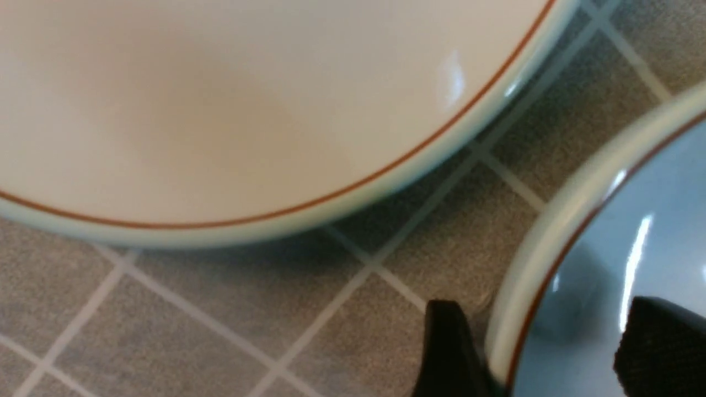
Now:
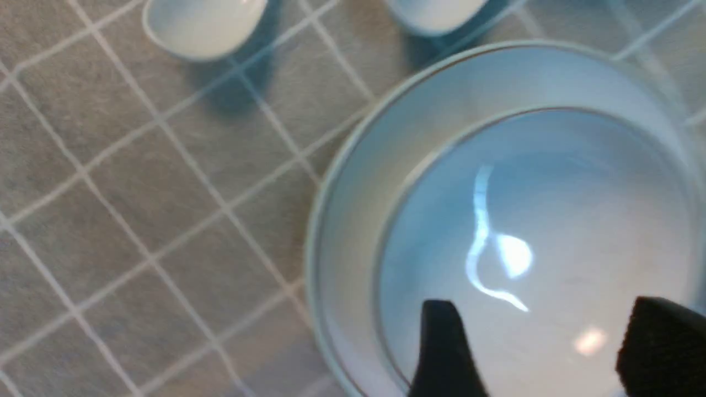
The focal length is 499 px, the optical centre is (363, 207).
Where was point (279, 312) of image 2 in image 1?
out of view
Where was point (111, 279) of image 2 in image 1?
out of view
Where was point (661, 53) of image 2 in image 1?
out of view
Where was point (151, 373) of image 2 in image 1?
out of view
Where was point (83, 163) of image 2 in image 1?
out of view
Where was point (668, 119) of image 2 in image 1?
out of view
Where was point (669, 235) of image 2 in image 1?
out of view
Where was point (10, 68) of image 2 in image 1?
out of view
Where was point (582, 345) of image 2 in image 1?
out of view
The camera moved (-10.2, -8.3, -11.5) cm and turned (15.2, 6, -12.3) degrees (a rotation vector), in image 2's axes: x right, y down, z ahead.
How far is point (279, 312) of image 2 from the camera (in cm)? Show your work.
Match in image 1: out of view, so can't triangulate
Estimated depth ~ 22.6 cm
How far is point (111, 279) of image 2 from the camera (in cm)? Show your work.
Match in image 1: out of view, so can't triangulate
Estimated depth ~ 21.8 cm
